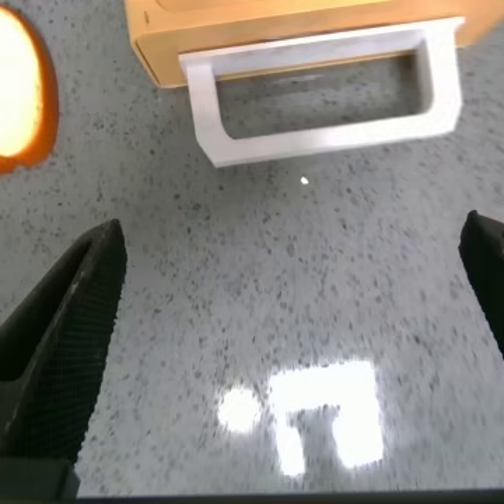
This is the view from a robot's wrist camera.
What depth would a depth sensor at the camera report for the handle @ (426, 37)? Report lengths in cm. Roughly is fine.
Depth: 24 cm.
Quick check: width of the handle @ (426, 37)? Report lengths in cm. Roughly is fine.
Best guess: 6 cm.
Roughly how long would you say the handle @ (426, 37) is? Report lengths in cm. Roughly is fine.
15 cm or so.
